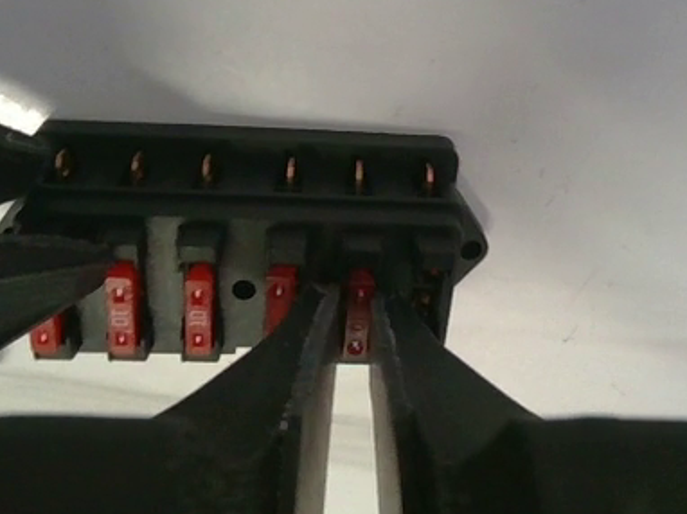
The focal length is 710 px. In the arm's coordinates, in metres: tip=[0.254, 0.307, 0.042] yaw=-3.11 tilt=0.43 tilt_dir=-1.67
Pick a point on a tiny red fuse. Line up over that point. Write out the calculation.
Tiny red fuse: pixel (362, 283)
Spot straight below the gripper: (338, 300)
Offset right in the image: about 0.005 m
Offset up in the image: about 0.004 m
Image right, in the arm's axes = (cos(yaw), sin(yaw)) = (cos(-3.11), sin(-3.11)) = (-1.000, -0.032)
Image up, in the arm's axes = (-sin(yaw), cos(yaw)) = (0.032, -1.000)
Move = offset right * image right + offset up * image up = 0.005 * (-1.000, -0.032) + 0.004 * (0.032, -1.000) = (-0.005, -0.004) m
New position = tip + move = (0.254, 0.307) + (-0.005, -0.004) = (0.249, 0.303) m
Distance to move = sqrt((-0.005)^2 + (-0.004)^2) = 0.006 m
Lined up already (within 0.02 m)? 0.006 < 0.02, so yes
